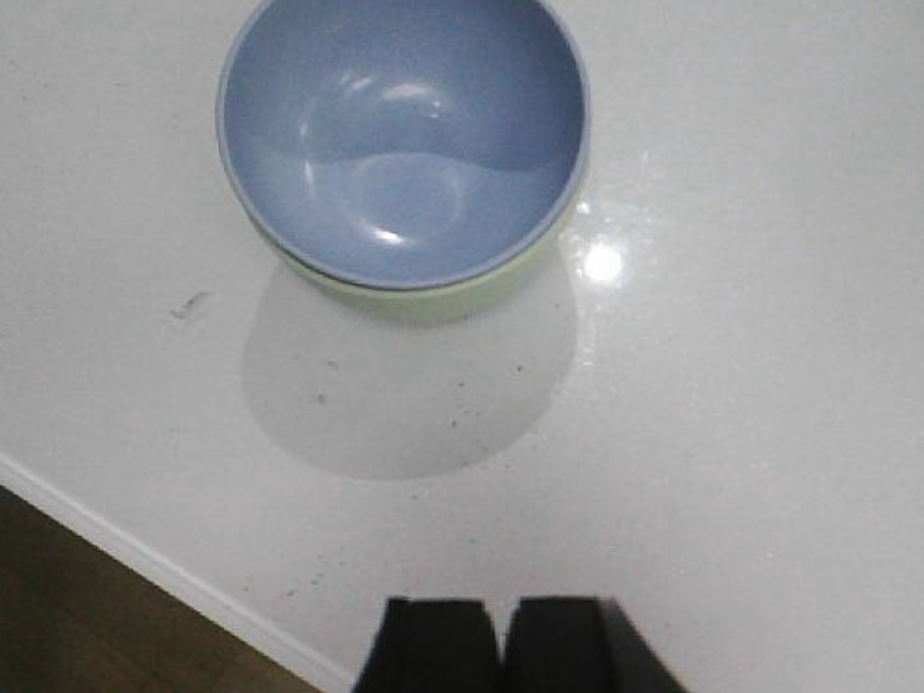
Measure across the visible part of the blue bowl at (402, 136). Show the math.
Real size ≈ 13.1 cm
Edges: (221, 145), (586, 145)
Apparent size = 586 - 221 = 365 px
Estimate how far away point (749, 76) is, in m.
0.43
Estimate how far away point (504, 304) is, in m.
0.39
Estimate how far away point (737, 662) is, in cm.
32.2
